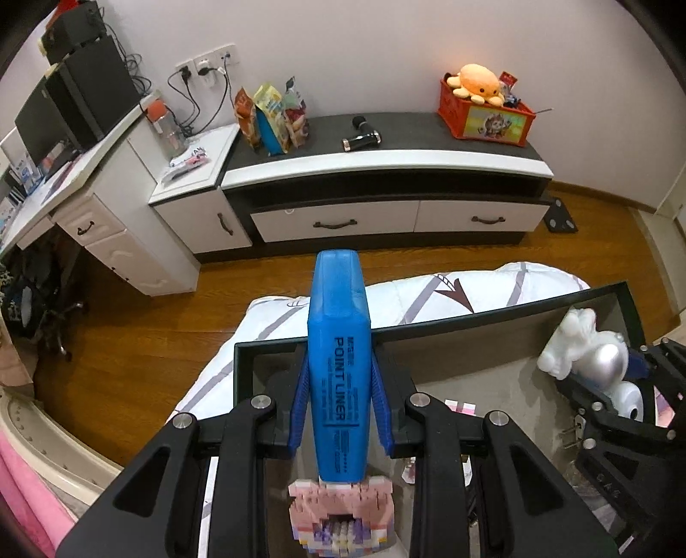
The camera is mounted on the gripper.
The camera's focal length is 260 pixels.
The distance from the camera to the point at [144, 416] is 79.9cm.
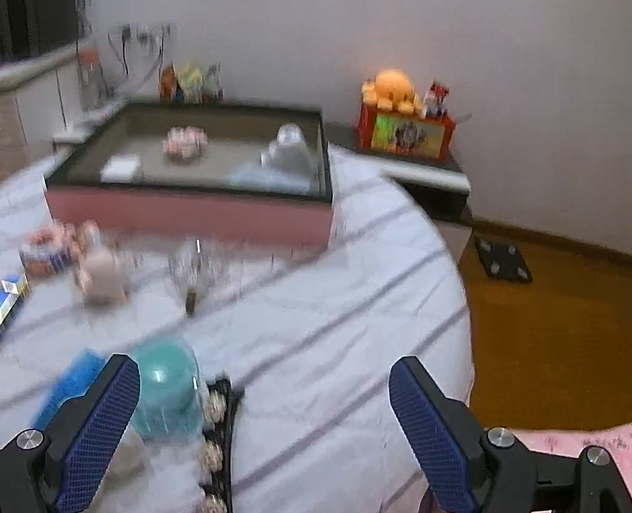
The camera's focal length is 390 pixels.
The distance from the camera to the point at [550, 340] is 128.3cm.
